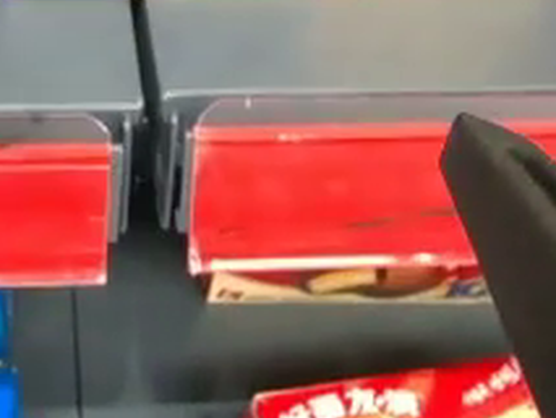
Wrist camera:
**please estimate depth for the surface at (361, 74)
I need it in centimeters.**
roughly 23.8 cm

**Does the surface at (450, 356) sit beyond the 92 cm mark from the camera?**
no

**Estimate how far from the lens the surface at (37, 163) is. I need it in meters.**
roughly 0.210 m

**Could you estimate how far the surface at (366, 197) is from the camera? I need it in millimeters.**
roughly 242 mm

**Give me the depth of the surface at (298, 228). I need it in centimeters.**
roughly 24.1 cm

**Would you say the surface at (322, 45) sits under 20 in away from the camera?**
yes

